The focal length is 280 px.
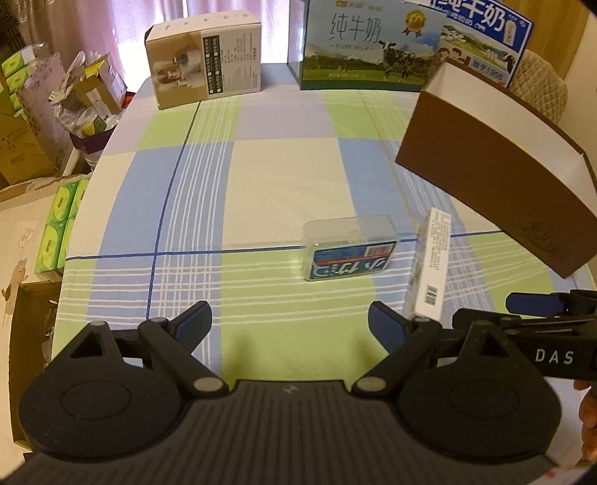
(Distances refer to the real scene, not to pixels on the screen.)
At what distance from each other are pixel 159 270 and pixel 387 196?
27.5cm

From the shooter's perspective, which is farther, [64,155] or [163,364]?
[64,155]

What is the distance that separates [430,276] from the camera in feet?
0.748

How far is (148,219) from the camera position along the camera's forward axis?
290mm

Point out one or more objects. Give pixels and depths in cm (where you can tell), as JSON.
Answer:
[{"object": "brown cardboard box", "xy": [496, 194], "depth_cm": 28.4}, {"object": "blue label", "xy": [349, 248], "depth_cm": 22.8}, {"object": "barcode", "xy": [430, 294], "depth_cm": 21.8}, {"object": "beige product box", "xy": [203, 65], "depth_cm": 36.7}, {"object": "padded chair", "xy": [541, 86]}]

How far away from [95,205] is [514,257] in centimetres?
56.5

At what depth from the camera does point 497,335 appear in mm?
74

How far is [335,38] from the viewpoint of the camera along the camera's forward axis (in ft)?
1.226

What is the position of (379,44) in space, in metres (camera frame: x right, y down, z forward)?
(0.157, -0.345, 0.391)

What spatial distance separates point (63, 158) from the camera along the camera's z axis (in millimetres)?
773

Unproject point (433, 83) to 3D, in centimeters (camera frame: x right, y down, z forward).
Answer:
(20.5, -22.4, 31.9)

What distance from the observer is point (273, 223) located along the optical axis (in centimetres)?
29.7

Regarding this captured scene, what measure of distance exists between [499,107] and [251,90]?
46.8cm

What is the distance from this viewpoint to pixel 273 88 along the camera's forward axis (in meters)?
0.454

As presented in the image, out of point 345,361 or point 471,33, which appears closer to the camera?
point 345,361

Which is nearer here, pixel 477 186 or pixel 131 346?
pixel 131 346

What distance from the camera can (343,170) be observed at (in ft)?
1.136

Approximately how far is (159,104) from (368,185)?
14.35 inches
